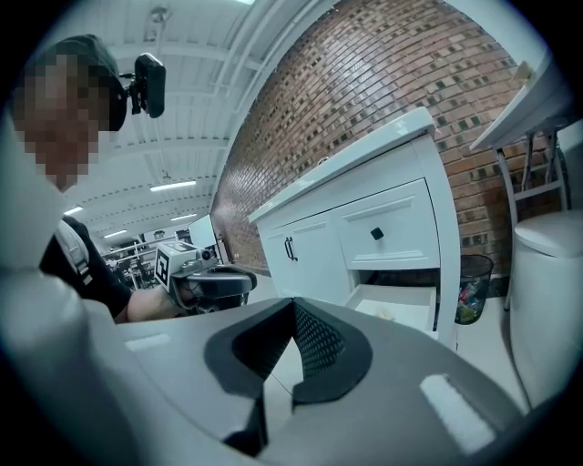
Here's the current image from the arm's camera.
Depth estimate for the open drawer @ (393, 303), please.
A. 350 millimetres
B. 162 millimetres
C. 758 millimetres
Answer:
A. 350 millimetres
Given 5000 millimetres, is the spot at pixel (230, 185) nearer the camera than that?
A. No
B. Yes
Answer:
B. Yes
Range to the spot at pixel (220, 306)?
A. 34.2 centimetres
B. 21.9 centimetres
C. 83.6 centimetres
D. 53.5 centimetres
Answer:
B. 21.9 centimetres
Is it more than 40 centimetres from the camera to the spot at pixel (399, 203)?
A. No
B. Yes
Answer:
A. No
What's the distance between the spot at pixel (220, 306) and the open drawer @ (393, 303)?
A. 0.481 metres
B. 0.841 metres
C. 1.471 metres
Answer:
A. 0.481 metres
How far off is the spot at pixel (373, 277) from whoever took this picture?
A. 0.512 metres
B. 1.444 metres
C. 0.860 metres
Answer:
A. 0.512 metres
